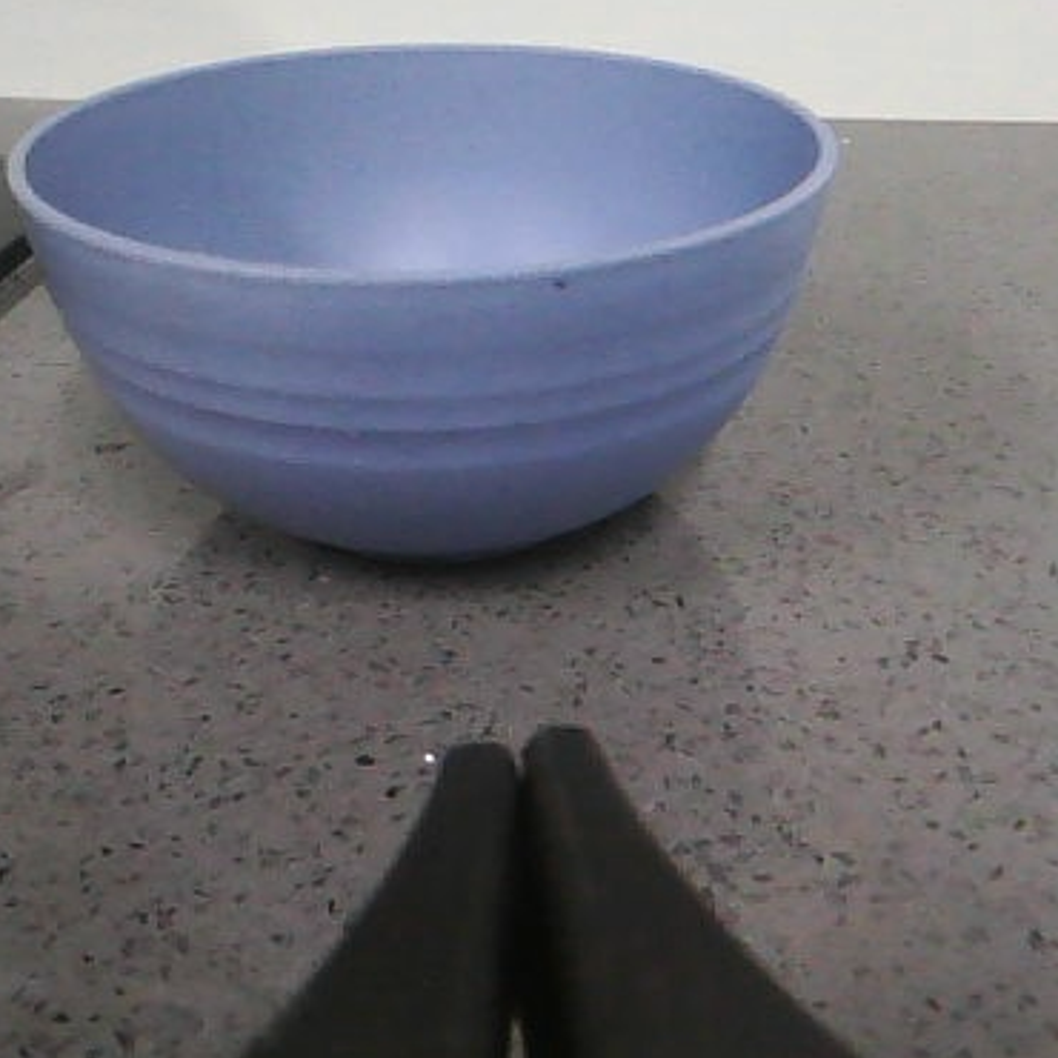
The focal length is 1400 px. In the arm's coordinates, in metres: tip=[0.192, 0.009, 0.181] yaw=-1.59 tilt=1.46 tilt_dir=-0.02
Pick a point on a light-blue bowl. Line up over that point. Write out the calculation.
Light-blue bowl: at (424, 293)
Spot straight below the gripper: below the image
Gap right in the image ≈ -0.013 m
Gap up in the image ≈ 0.096 m
Image right, in the arm's axes = (cos(yaw), sin(yaw)) = (cos(-1.59), sin(-1.59)) = (-0.019, -1.000)
Image up, in the arm's axes = (-sin(yaw), cos(yaw)) = (1.000, -0.019)
Move = gap right · image right + gap up · image up = -0.013 · (-0.019, -1.000) + 0.096 · (1.000, -0.019) = (0.096, 0.011) m
Target = tip + move = (0.192, 0.009) + (0.096, 0.011) = (0.288, 0.020) m
Distance to move = √(0.096² + 0.011²) = 0.097 m
Lined up before the move (within 0.02 m)? 0.097 ≥ 0.02, so no
